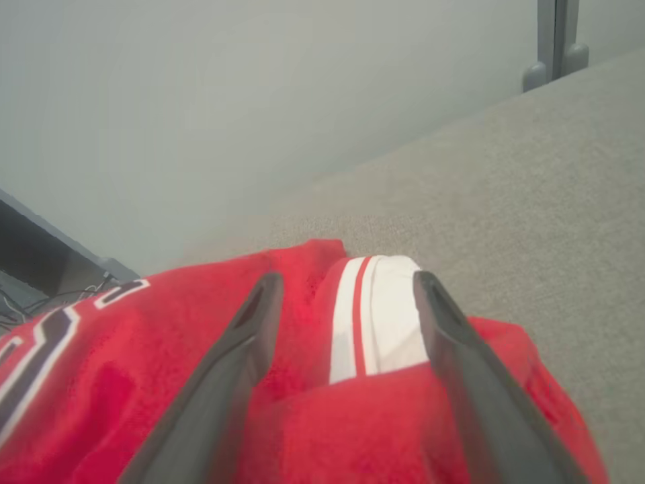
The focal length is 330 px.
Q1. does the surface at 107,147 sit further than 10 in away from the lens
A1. Yes.

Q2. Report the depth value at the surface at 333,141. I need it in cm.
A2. The depth is 60.4 cm.

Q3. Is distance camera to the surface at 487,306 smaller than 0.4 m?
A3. Yes.

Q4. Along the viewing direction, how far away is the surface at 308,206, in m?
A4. It's about 0.340 m away.

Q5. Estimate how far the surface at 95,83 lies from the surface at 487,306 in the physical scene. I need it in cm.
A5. I'd say 60.7 cm.

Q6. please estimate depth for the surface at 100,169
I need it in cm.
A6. The depth is 61.2 cm.

